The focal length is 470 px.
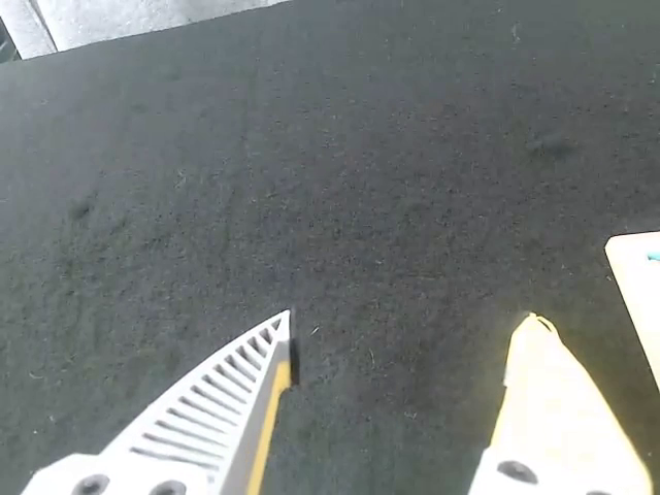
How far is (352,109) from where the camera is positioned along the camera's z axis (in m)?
0.28

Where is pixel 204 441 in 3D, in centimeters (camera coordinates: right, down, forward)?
(-2.0, 3.5, 8.2)

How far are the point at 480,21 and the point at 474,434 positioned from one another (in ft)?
0.82

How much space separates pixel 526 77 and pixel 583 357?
0.16m

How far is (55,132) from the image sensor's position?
31.9 cm

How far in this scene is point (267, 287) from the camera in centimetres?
21.9

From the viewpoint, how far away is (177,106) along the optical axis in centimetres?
30.9

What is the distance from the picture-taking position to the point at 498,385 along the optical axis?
174 millimetres

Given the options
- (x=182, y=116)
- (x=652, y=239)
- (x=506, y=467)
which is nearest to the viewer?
(x=506, y=467)

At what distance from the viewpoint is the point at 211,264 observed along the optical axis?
233 millimetres

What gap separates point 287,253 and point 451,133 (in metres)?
0.11

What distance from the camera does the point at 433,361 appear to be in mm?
182

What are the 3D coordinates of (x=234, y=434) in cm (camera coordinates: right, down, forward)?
(-1.5, 3.5, 8.4)

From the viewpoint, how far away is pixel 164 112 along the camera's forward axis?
30.8 cm

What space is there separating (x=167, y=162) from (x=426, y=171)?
0.15 meters

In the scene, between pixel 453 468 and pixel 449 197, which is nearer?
pixel 453 468

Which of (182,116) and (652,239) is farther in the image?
(182,116)

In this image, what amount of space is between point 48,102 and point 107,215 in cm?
13.6

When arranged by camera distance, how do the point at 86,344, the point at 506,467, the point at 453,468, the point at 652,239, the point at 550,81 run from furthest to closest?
1. the point at 550,81
2. the point at 86,344
3. the point at 652,239
4. the point at 453,468
5. the point at 506,467

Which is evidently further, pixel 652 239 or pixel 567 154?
pixel 567 154

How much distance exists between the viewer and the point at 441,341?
186 millimetres

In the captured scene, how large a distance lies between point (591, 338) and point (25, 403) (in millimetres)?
235

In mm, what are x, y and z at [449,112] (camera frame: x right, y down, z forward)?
(71, -70, 258)
